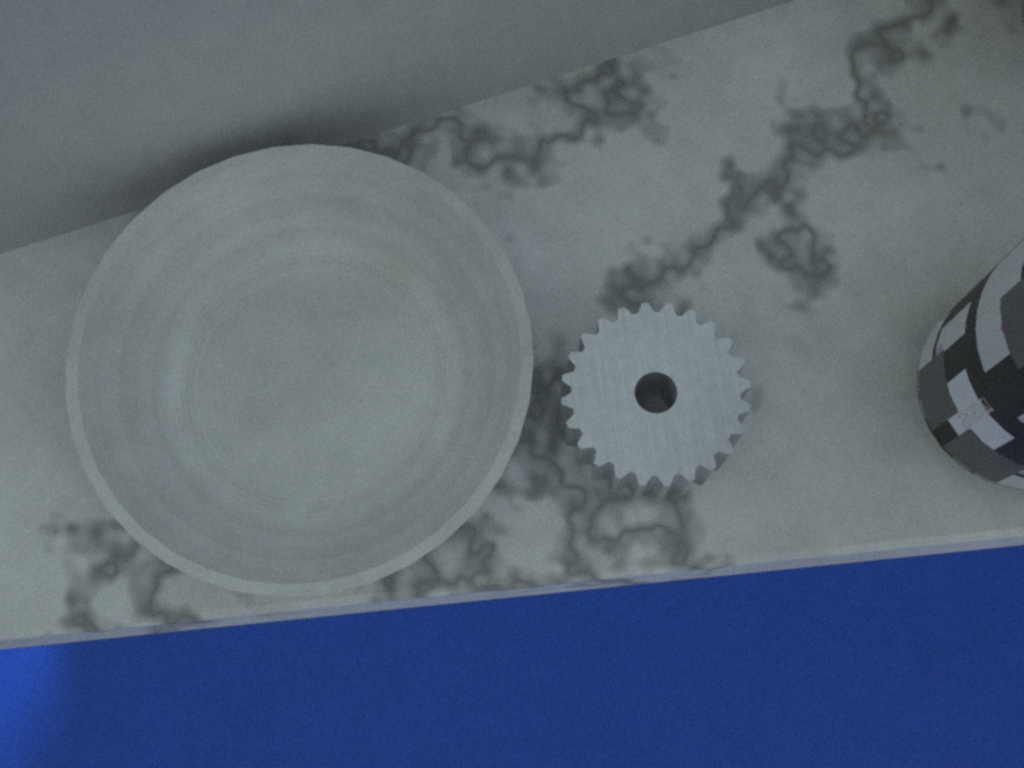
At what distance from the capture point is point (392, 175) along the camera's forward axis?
0.322 meters

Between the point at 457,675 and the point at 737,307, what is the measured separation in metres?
0.882

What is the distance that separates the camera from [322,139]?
34.5cm

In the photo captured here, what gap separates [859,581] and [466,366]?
3.065 ft

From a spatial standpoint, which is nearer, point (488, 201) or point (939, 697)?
point (488, 201)

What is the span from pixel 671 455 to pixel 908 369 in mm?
74

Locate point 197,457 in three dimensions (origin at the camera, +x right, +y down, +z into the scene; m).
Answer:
(-0.081, 0.019, 0.324)

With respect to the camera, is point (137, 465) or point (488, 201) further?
point (488, 201)

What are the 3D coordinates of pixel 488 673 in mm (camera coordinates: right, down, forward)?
(-22, 268, 1163)

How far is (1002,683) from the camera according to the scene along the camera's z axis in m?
1.150

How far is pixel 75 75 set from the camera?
0.280 m

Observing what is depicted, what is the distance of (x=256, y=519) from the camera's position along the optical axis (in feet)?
1.043

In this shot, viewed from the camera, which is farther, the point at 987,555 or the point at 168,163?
the point at 987,555

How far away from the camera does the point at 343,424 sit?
327 mm

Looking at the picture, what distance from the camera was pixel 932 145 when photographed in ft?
1.140

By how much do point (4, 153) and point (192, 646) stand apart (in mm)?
942

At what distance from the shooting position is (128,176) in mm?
329

